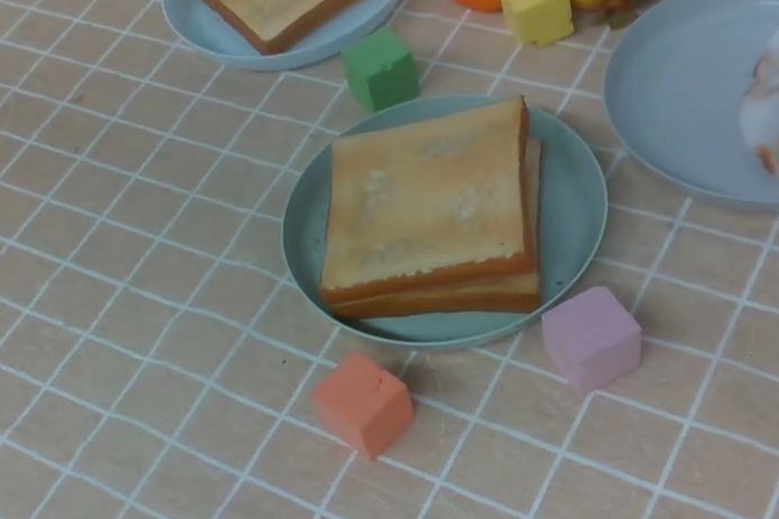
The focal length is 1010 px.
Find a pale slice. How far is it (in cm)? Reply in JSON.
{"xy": [426, 228], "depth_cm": 54.8}
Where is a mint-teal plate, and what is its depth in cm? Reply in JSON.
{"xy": [576, 200], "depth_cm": 58.3}
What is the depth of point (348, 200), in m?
0.581
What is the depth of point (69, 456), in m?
0.572
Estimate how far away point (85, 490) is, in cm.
55.7
